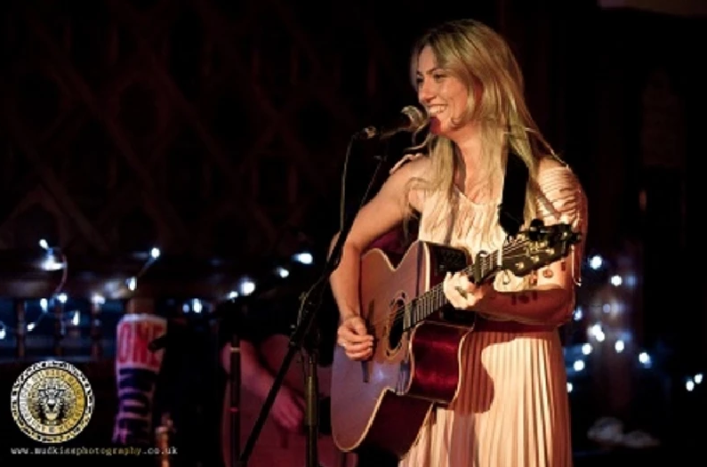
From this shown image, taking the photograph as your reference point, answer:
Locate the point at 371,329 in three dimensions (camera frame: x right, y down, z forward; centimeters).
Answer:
(4, 24, 554)

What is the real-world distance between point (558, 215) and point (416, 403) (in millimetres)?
638

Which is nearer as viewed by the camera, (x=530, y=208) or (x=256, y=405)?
(x=530, y=208)

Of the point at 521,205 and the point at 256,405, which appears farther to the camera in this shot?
the point at 256,405

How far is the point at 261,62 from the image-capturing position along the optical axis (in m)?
9.40

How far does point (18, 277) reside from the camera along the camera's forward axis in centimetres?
842

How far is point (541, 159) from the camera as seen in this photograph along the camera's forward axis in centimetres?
449

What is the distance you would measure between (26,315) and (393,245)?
1991mm

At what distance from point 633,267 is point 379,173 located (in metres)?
4.90

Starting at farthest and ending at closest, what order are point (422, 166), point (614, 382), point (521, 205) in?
1. point (614, 382)
2. point (422, 166)
3. point (521, 205)

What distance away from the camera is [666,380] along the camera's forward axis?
32.7 feet

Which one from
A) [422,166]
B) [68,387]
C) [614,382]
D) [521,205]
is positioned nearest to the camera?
[521,205]

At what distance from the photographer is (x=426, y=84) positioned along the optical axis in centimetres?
475

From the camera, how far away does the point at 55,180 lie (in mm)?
8672

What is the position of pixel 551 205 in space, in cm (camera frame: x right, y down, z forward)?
(38, -6, 431)

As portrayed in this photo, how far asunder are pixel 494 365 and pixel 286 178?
506 centimetres

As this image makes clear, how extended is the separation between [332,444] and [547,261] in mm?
4297

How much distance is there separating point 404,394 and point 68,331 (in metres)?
4.40

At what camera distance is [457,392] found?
450 cm

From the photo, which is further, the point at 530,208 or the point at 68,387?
the point at 68,387

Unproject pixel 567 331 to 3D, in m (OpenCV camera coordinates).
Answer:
(0.91, 0.42, 9.44)

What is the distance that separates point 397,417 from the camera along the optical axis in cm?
486

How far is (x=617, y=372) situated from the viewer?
31.7 ft
